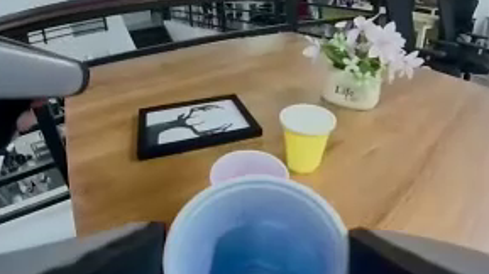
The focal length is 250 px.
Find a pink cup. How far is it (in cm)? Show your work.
Position in the image: (249, 168)
Endpoints: (211, 169), (283, 162)
Size in pixels = √((283 − 211)² + (169 − 162)²) = 72 px
Real size ≈ 7.3 cm
Distance from the camera = focal length × real size / size in pixels = 250 × 7.3 / 72 = 25.3 cm
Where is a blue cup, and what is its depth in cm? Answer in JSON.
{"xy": [256, 266], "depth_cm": 10.5}
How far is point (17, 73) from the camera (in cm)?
11.7
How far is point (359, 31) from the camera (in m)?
0.437
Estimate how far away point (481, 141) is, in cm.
39.4
